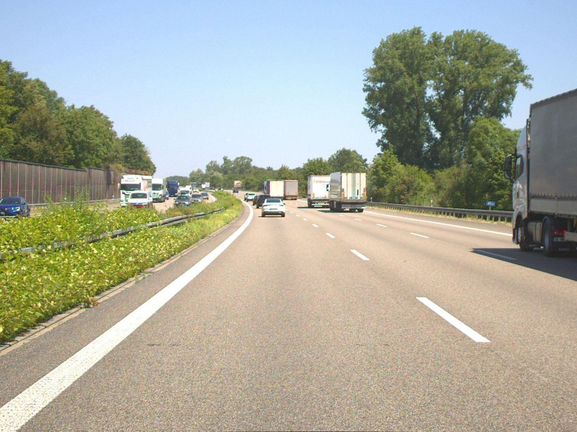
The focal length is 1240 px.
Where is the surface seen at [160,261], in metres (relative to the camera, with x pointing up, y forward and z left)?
(-1.00, 27.43, 2.84)

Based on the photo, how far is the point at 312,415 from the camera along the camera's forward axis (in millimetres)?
8716

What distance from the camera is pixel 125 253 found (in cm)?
2442

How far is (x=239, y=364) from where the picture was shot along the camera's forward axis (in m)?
11.3

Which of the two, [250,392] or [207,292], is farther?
[207,292]

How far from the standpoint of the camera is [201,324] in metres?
15.1

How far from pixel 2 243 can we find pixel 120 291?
10.9ft

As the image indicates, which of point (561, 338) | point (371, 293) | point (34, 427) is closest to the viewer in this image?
point (34, 427)

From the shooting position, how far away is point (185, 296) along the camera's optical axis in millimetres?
19315

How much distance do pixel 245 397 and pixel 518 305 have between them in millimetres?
9232

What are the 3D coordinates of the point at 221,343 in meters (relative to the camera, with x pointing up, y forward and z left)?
(-1.34, 13.12, 0.70)

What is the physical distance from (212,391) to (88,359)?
2.23m

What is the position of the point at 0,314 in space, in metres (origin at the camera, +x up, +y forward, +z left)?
(-1.01, 12.77, 2.96)

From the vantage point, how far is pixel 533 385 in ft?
33.1

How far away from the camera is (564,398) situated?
9490mm

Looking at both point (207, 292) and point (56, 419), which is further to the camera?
point (207, 292)

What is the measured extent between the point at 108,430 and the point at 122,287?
533 inches

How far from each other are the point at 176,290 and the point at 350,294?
2.90m

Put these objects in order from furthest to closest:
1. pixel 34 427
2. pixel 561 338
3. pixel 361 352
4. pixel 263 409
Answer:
pixel 561 338
pixel 361 352
pixel 263 409
pixel 34 427

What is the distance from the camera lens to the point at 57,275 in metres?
17.6

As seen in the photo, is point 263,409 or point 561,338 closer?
point 263,409

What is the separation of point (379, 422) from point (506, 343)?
499 centimetres

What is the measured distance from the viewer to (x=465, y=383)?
10.3m
